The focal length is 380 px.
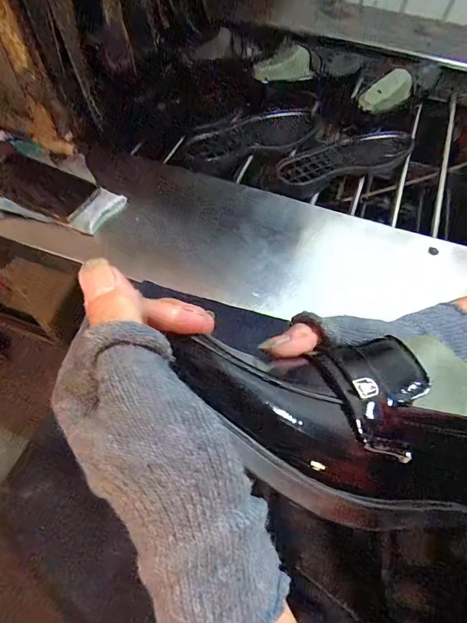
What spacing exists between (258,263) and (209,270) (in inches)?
2.59

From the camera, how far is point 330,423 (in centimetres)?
19.2

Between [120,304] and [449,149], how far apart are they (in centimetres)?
97.1

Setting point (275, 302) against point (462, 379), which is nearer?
point (462, 379)

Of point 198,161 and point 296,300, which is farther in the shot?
point 198,161

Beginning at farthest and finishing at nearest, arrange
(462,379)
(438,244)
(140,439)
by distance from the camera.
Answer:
1. (438,244)
2. (462,379)
3. (140,439)

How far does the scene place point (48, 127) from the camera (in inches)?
22.68

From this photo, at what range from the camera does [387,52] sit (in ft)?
2.444

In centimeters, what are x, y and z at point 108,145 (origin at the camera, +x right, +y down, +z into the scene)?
(-20.2, -26.8, 61.7)

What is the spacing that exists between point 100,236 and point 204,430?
1.397 ft

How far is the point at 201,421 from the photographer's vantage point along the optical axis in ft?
0.495

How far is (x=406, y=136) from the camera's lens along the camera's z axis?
688mm

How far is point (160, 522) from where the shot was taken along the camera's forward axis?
142 mm

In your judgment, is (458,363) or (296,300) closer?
(458,363)

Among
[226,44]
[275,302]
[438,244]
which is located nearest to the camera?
[275,302]

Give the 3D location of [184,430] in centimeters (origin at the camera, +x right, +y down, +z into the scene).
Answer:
(-1.9, 4.5, 14.6)

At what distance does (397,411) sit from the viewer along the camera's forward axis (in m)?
0.204

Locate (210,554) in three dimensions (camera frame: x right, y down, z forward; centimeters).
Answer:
(-0.8, 8.8, 13.9)

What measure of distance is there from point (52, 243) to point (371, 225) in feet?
1.477

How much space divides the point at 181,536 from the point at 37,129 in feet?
2.103

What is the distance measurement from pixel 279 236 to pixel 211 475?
1.412 ft

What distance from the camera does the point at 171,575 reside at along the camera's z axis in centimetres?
13.7

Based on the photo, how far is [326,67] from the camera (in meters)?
0.755
